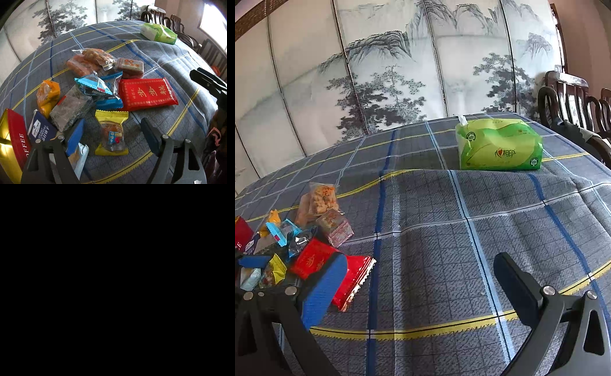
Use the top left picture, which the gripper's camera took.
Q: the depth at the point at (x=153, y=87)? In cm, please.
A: The camera is 13.3 cm from the point at (x=153, y=87).
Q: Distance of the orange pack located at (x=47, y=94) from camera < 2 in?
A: no
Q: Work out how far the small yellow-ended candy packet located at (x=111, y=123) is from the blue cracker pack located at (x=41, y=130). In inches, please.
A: It's about 4.2 in.
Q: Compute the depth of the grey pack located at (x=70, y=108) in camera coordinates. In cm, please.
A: It's 10.1 cm away.
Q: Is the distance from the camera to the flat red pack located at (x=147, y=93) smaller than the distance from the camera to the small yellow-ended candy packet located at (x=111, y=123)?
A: no
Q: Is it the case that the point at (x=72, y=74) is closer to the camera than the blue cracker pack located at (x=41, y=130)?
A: no
